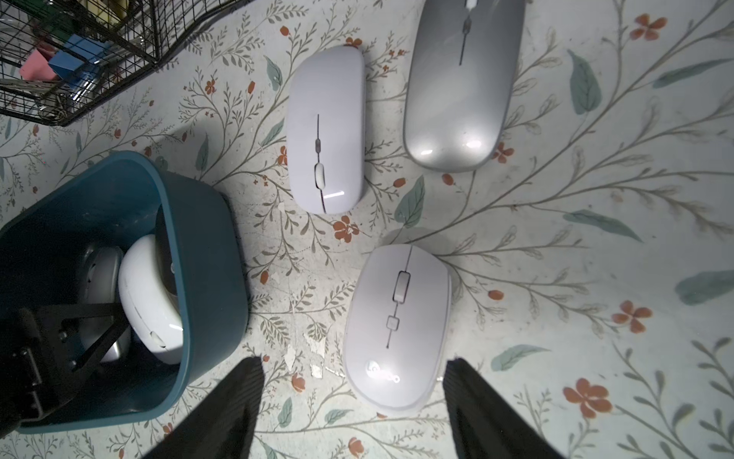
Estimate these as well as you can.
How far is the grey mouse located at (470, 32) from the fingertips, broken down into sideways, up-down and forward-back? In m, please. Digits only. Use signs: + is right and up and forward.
0.062, 0.113, 0.109
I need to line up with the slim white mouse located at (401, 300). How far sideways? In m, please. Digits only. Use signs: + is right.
0.025
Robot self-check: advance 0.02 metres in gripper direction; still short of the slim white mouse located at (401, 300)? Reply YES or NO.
YES
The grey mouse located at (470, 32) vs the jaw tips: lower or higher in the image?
higher
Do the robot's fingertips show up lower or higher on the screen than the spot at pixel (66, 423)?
higher
